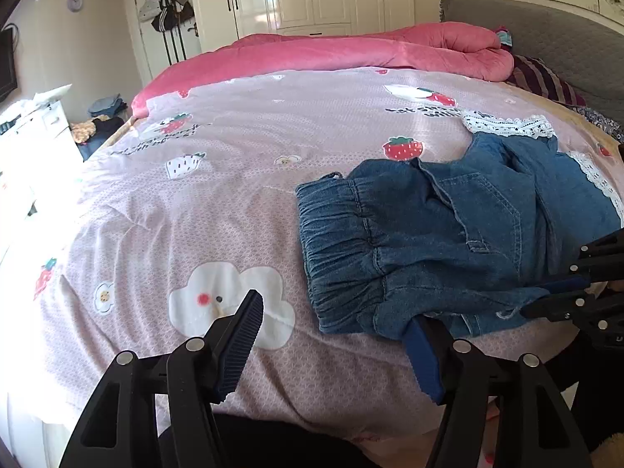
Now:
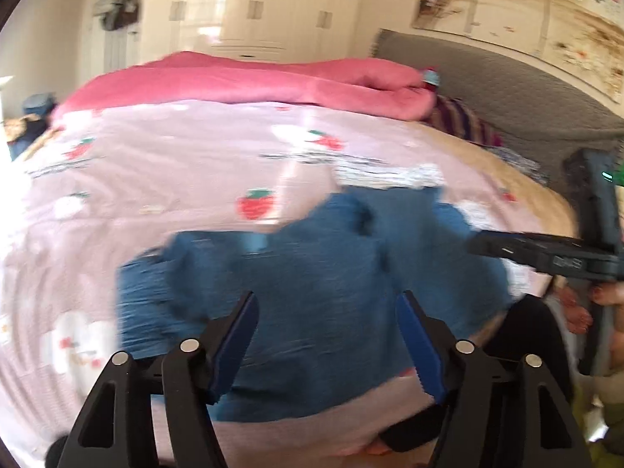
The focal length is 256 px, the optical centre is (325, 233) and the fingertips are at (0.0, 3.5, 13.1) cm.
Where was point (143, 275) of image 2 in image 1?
[332, 189]
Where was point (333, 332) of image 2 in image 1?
[516, 264]
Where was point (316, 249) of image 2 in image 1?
[494, 180]
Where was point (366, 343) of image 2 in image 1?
[534, 279]
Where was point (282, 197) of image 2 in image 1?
[425, 142]
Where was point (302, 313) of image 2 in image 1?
[494, 241]
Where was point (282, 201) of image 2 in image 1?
[428, 145]
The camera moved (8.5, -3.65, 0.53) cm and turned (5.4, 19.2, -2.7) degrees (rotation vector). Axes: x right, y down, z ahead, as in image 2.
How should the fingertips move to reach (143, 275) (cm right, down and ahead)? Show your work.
In image 1: (332, 189)
Lens distortion: too large to triangulate
Estimated depth ≈ 14.5 cm
Right of the camera ≈ -12.8 cm
Down from the camera ≈ 3.0 cm
Offset = (right, down, depth) − fingertips = (-12.8, 3.0, 14.5) − (0.0, 3.5, 13.1) = (-12.8, -0.5, 1.4) cm
Between the fingers? no
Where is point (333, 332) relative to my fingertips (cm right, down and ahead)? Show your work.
In image 1: (516, 264)
Lens distortion: too large to triangulate
Estimated depth ≈ 19.0 cm
Right of the camera ≈ 0.6 cm
Down from the camera ≈ 7.7 cm
Offset = (right, down, depth) − fingertips = (0.6, 7.7, 19.0) − (0.0, 3.5, 13.1) = (0.6, 4.2, 5.9) cm
Between the fingers? no
